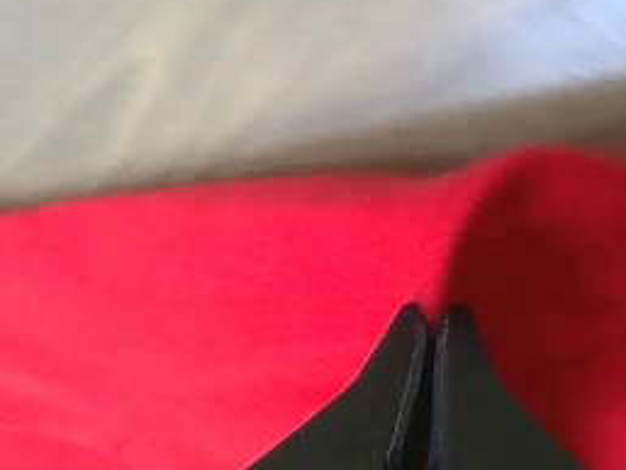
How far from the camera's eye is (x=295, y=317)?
267 mm

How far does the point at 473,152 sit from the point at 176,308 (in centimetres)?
13.9

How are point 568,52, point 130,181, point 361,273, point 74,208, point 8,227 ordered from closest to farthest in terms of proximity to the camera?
point 568,52
point 361,273
point 130,181
point 74,208
point 8,227

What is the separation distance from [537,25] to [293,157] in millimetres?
83

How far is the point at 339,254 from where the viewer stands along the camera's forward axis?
24.0 centimetres

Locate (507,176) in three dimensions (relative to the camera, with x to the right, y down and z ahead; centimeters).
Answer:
(3.5, -1.1, 17.2)

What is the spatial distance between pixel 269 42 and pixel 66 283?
0.517ft

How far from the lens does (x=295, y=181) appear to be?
0.803 feet

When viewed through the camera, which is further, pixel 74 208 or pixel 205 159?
pixel 74 208

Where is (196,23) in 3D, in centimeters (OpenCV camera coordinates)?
(-2.9, -5.4, 25.0)

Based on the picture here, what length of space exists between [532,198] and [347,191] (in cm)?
6.5

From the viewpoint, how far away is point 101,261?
13.06 inches

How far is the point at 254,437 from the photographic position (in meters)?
0.309

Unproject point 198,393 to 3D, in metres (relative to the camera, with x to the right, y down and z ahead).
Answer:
(-0.036, 0.051, 0.323)

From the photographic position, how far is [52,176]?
0.333 meters

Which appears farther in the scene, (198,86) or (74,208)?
(74,208)

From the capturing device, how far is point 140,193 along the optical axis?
299 millimetres

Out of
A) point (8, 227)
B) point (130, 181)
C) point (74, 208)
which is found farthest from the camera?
point (8, 227)

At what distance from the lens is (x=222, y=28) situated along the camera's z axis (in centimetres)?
24.3

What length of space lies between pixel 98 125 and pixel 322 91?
0.099m

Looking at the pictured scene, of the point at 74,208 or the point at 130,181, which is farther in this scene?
the point at 74,208

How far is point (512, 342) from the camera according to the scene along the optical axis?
19.1 cm

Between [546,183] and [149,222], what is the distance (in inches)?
6.20
